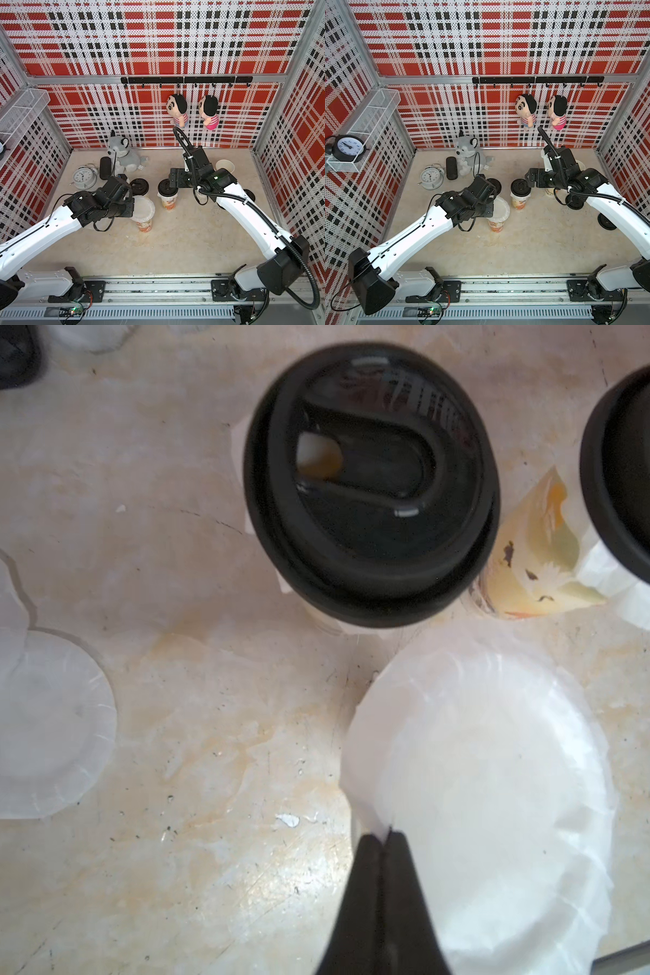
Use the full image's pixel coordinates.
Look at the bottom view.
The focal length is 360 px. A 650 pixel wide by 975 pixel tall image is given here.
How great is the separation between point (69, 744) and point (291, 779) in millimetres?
149

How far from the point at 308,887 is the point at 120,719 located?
6.94 inches

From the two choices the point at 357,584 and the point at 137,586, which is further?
the point at 137,586

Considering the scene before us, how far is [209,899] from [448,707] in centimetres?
26.2

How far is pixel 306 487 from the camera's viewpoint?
106 mm

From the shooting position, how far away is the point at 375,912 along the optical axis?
6.8 centimetres

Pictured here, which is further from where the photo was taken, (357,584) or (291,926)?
(291,926)

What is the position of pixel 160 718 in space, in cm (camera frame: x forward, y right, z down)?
(28.3, -11.5, 4.6)

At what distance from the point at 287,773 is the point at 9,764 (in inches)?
7.12

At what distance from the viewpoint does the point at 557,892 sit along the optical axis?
0.092 m

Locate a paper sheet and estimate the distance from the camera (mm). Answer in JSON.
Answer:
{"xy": [479, 775], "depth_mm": 92}

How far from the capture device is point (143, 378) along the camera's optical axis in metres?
0.304

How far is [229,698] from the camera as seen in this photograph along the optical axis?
286 mm

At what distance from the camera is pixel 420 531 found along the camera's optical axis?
0.108 metres

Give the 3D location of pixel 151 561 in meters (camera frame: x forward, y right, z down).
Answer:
(0.292, -0.125, -0.061)

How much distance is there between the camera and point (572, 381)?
12.52 inches

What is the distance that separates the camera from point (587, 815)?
0.296ft

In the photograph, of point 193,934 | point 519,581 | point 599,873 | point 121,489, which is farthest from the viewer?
point 121,489
